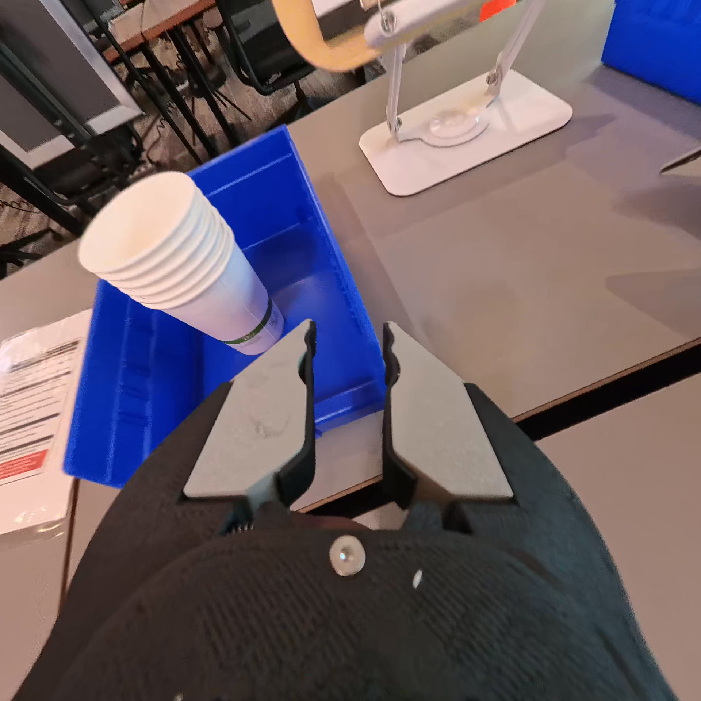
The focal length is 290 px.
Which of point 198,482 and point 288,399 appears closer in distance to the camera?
point 198,482

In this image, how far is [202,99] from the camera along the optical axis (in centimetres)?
274.1

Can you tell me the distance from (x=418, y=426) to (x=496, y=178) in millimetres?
359

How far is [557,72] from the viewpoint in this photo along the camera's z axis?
0.378 meters

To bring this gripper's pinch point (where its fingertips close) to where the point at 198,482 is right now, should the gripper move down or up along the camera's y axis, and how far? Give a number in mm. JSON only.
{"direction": "down", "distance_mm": 44}

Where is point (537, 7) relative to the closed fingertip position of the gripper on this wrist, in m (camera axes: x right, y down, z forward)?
(0.184, -0.321, 0.136)

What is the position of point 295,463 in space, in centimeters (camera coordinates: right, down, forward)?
(-1.3, 2.7, 6.9)

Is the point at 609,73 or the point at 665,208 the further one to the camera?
the point at 609,73

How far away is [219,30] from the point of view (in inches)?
53.15

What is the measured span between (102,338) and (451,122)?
18.01 inches

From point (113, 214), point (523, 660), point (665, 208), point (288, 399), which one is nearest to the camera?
point (523, 660)

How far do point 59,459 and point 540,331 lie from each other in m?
0.500

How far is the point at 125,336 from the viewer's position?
26.2 centimetres

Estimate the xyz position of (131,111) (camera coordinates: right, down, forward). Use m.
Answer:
(-0.404, -0.439, 0.542)

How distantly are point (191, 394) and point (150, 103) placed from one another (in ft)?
13.527

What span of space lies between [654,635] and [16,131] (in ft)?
3.200

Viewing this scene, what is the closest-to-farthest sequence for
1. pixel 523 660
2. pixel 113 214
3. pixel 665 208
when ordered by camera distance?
pixel 523 660
pixel 113 214
pixel 665 208

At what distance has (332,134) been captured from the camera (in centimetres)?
46.1

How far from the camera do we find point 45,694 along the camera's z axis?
3.9cm

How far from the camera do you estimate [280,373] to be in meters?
0.097

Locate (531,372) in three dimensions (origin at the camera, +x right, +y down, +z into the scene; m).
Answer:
(0.142, 0.017, 0.231)

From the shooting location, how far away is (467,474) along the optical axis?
67mm

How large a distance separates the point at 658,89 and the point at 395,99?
0.932ft

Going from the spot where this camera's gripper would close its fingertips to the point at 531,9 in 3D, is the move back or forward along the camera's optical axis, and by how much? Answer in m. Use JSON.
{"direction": "forward", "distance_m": 0.139}

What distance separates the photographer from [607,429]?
0.661 feet

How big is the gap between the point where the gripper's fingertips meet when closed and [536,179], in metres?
0.304
